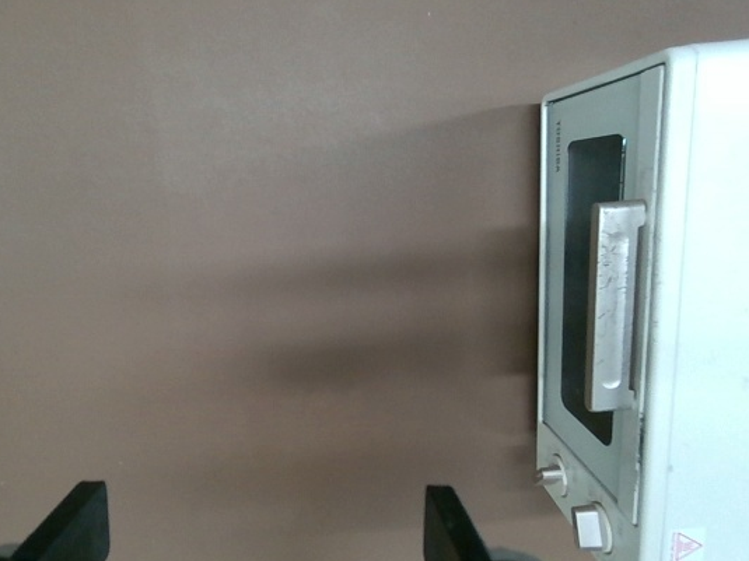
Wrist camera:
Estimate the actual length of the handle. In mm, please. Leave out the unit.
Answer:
139
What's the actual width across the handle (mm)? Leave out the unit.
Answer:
26
